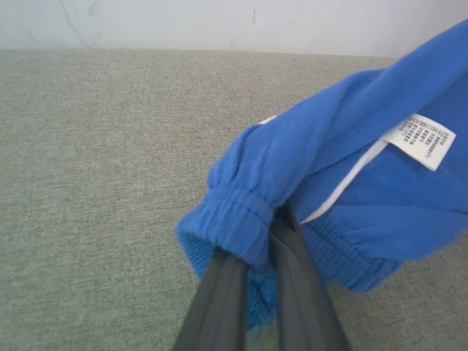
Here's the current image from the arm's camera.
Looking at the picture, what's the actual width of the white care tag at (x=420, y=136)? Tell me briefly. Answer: Somewhere near 2.4 centimetres.
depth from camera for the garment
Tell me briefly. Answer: About 11.2 centimetres from the camera.
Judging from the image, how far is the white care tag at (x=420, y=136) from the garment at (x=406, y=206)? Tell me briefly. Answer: It's about 3.4 centimetres.
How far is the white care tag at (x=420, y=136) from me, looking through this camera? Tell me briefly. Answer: Close to 11.9 centimetres.
